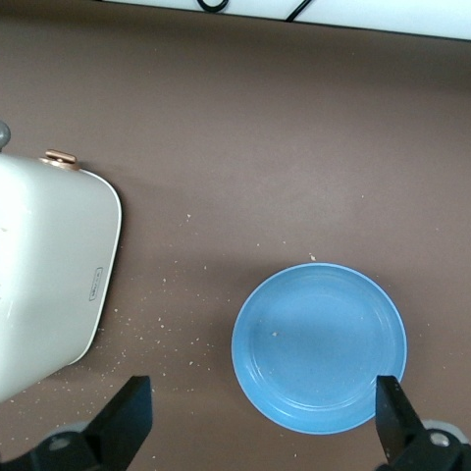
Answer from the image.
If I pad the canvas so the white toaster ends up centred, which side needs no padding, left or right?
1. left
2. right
2
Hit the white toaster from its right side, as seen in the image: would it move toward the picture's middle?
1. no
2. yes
1
